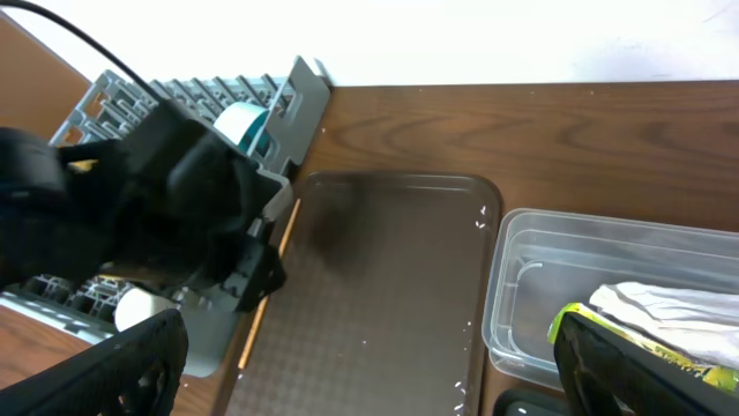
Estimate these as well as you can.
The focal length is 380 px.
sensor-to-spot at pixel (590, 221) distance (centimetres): 33.7
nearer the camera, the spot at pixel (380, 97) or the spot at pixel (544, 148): spot at pixel (544, 148)
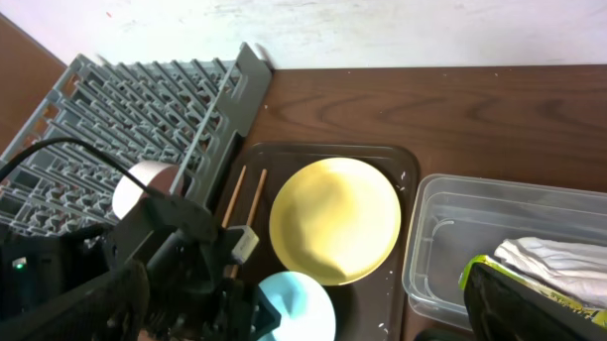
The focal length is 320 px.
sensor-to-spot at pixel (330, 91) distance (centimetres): 58.9
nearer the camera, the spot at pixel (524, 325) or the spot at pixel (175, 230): spot at pixel (524, 325)
